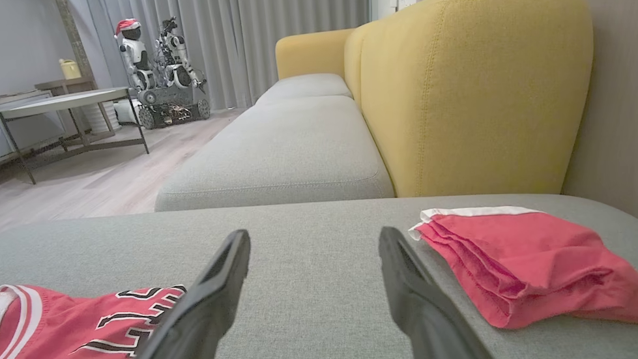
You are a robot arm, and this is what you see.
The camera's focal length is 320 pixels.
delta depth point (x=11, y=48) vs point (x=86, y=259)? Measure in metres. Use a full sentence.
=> The distance from the camera to point (x=11, y=48) exceeds that to point (x=86, y=259) by 2.04 m.
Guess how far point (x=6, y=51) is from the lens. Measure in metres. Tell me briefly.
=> The camera depth at point (x=6, y=51) is 2.40 m.
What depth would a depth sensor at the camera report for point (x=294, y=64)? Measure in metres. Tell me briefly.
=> Looking through the camera, point (x=294, y=64) is about 2.96 m away.
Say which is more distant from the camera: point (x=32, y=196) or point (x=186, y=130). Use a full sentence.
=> Ranking point (x=32, y=196) and point (x=186, y=130) by depth, the farther comes out as point (x=186, y=130).
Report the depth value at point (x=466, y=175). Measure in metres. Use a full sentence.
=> From the viewpoint of this photo, point (x=466, y=175) is 0.62 m away.
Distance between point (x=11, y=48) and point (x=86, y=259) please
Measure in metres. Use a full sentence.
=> The actual distance between point (x=11, y=48) and point (x=86, y=259) is close to 3.14 m.
